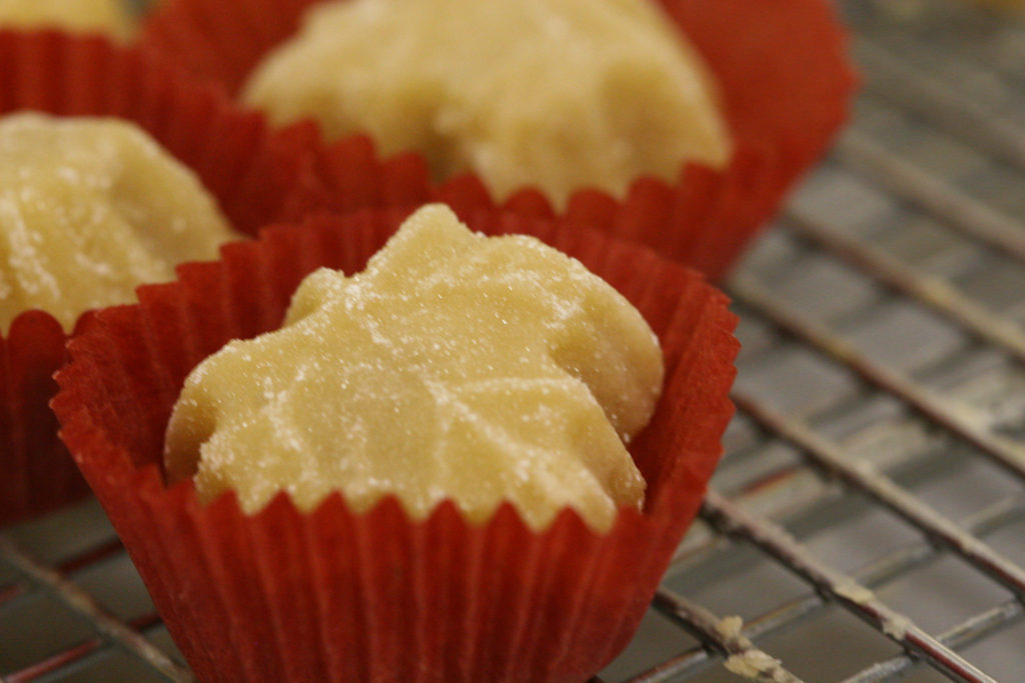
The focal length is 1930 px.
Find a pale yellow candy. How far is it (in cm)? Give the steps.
Pixel: (431, 386)
Edge pixels: (173, 415), (661, 361)
Size in pixels = sqrt((661 - 173)**2 + (415 - 361)**2) = 491 px
Real size ~ 3.1 cm
Depth = focal length * real size / size in pixels = 1930 * 3.1 / 491 = 12.2 cm
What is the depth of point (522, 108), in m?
0.16
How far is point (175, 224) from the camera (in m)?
0.15
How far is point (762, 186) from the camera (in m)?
0.16
